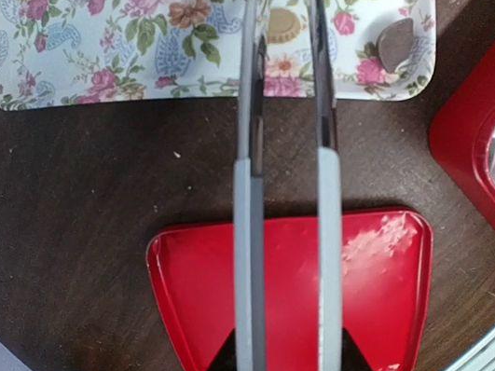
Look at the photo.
**Question:** If someone said the camera shows the red lid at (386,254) on the gripper's right, would you agree or disagree?
**Answer:** agree

**Question:** Where would you grab the flowered tray at (98,23), its right or left side, to pull it out toward the nearest side edge of the image?
**Answer:** left

